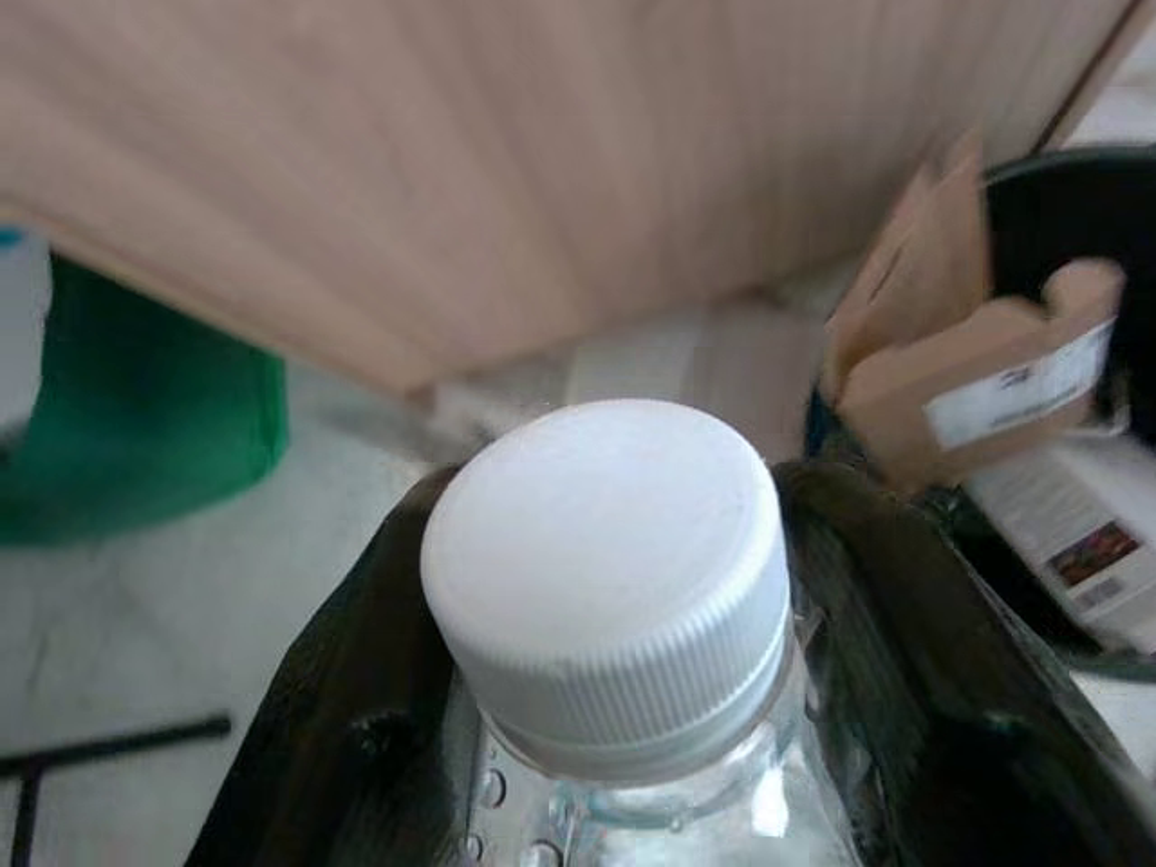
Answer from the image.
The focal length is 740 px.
<question>Estimate the white cap's real width, not how big it looks in the image.</question>
<answer>0.031 meters</answer>
<question>In terms of depth, which comes first from the camera: the cardboard box at (949,378) or the white cap?</question>
<answer>The white cap</answer>
